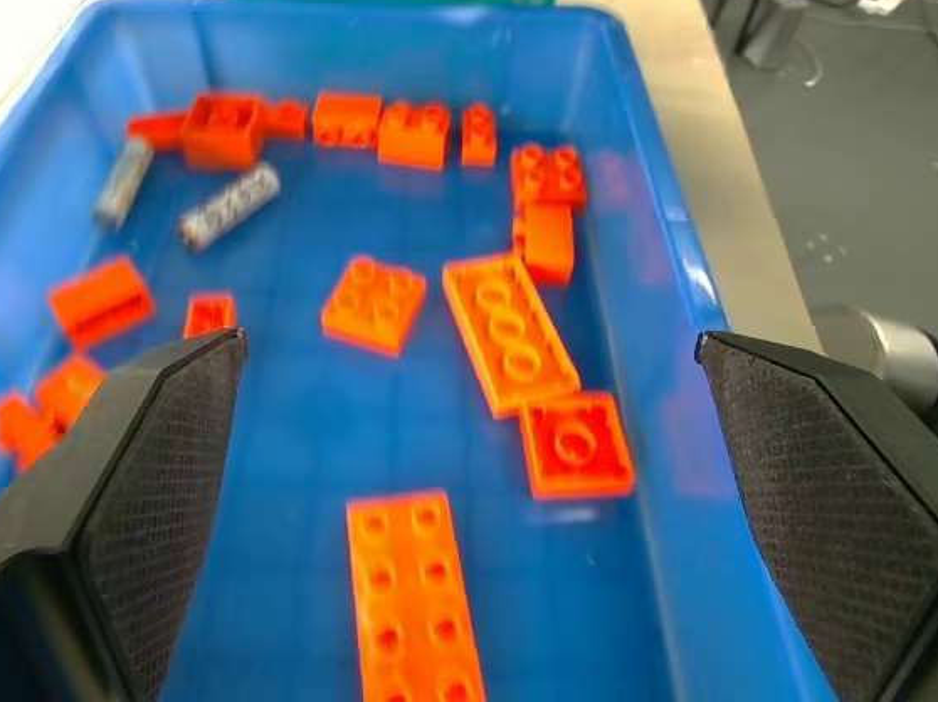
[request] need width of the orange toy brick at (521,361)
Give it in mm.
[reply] 31 mm
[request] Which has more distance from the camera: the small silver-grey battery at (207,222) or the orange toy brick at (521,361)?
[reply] the small silver-grey battery
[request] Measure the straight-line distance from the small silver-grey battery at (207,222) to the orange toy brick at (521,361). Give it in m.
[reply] 0.137 m
